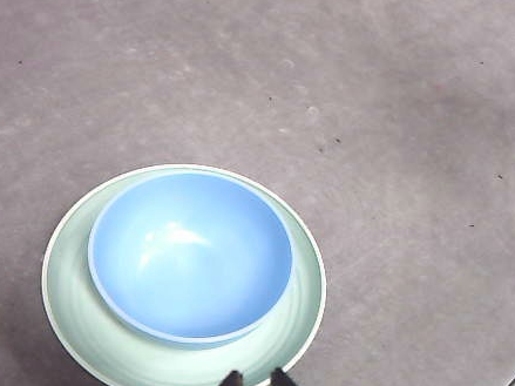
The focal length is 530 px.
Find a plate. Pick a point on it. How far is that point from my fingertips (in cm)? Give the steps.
Where the fingertips would meet: pixel (261, 385), depth: about 12.3 cm
Plate: pixel (302, 316), depth: about 38.3 cm
Ahead = object depth - fingertip depth = 38.3 - 12.3 = 26.0 cm
Right of the fingertips: about 3.1 cm
Down from the fingertips: about 1.2 cm
Distance = sqrt(ahead^2 + right^2 + down^2) = sqrt(26.0^2 + 3.1^2 + 1.2^2) = 26.2 cm
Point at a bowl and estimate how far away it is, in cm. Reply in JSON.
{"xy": [191, 256], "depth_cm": 40.7}
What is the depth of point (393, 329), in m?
0.41
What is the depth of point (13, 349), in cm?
35.6
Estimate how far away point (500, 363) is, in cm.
41.4
